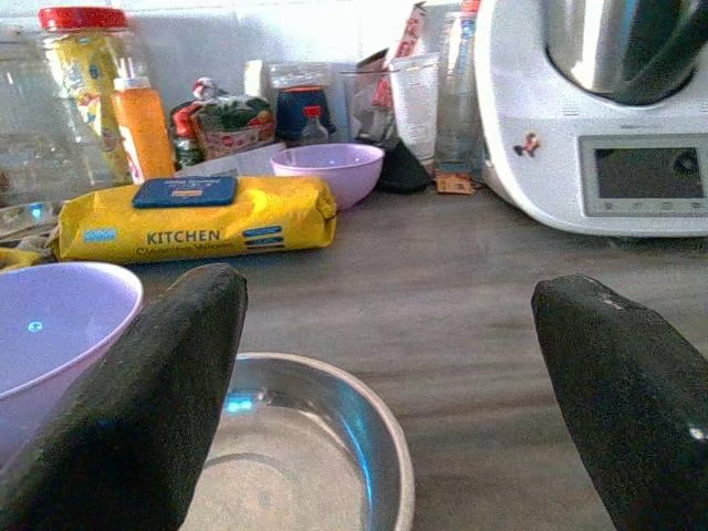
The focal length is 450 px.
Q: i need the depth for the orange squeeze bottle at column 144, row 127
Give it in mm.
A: About 511 mm
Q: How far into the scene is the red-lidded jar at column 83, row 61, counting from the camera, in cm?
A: About 59.6 cm
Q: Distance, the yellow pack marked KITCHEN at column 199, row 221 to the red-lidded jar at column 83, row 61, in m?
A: About 0.384 m
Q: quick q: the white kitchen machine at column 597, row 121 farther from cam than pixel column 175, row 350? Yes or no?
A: Yes
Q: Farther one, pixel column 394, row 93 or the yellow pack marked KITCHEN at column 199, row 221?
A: Pixel column 394, row 93
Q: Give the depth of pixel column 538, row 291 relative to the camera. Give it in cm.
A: About 10.2 cm
